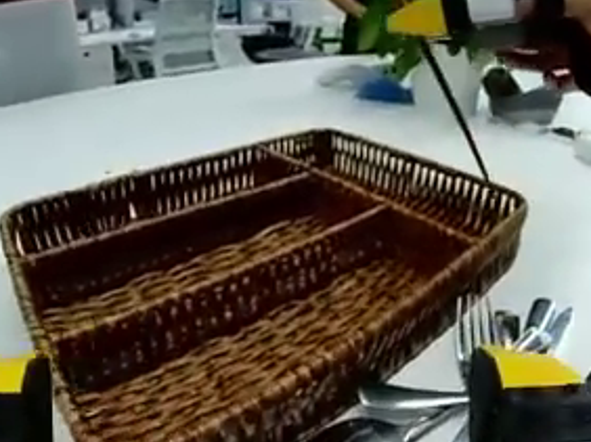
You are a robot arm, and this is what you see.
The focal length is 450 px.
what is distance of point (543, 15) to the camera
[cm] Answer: Approximately 22.8 centimetres.
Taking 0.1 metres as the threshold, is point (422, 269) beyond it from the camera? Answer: Yes.
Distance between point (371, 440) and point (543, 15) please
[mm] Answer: Approximately 262 millimetres.
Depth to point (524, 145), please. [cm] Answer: Approximately 62.9 centimetres.
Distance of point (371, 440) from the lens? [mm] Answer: Approximately 187 millimetres.
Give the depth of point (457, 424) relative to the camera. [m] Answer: Approximately 0.207 metres.
